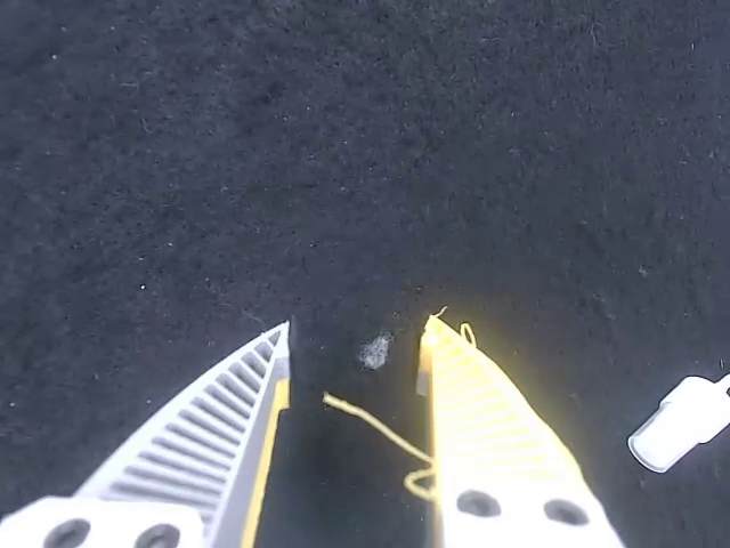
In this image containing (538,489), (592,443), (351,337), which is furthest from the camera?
(592,443)

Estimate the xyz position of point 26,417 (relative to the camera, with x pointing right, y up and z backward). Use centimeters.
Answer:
(-8.7, -4.0, -13.8)

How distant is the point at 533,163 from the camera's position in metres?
0.205

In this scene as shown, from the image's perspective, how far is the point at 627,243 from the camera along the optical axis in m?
0.219

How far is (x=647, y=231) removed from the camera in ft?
0.731

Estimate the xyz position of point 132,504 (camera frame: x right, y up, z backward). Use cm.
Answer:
(-3.2, -3.4, -7.5)

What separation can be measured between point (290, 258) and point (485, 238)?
0.247ft

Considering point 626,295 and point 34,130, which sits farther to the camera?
point 626,295

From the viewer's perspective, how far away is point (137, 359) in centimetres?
14.9

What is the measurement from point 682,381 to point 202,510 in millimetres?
216

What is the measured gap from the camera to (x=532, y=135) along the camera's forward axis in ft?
0.677

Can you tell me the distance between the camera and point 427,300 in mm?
183

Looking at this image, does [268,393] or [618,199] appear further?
[618,199]

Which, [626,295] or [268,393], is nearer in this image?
[268,393]

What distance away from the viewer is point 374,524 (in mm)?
170

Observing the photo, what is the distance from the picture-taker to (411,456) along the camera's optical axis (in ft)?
0.578

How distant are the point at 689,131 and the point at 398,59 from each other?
0.481 feet

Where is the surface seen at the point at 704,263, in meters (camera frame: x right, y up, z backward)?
(0.158, 0.002, -0.233)

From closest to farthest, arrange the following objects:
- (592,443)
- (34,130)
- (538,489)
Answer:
(538,489) → (34,130) → (592,443)

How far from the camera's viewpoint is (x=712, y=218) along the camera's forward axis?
23.7 cm

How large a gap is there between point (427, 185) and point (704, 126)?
0.151 m

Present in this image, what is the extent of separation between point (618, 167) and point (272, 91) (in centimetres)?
14.9

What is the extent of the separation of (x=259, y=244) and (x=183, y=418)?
73 mm
